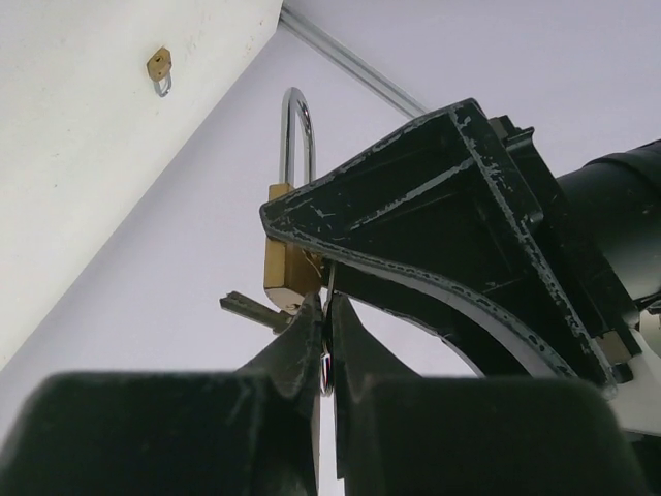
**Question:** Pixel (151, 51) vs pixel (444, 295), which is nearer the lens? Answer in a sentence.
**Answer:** Out of pixel (151, 51) and pixel (444, 295), closest to the camera is pixel (444, 295).

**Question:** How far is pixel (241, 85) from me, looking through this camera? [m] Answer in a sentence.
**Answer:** The depth of pixel (241, 85) is 0.777 meters.

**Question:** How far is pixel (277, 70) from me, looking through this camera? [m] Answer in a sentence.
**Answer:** Pixel (277, 70) lies at roughly 0.809 meters from the camera.

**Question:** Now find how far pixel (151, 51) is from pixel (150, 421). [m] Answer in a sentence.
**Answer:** The actual distance between pixel (150, 421) and pixel (151, 51) is close to 0.494 meters.

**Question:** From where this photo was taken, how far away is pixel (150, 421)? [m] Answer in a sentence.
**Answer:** The depth of pixel (150, 421) is 0.032 meters.

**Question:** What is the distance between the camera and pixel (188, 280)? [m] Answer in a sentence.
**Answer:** In camera coordinates, pixel (188, 280) has a depth of 0.699 meters.

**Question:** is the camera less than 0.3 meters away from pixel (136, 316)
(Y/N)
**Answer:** N.

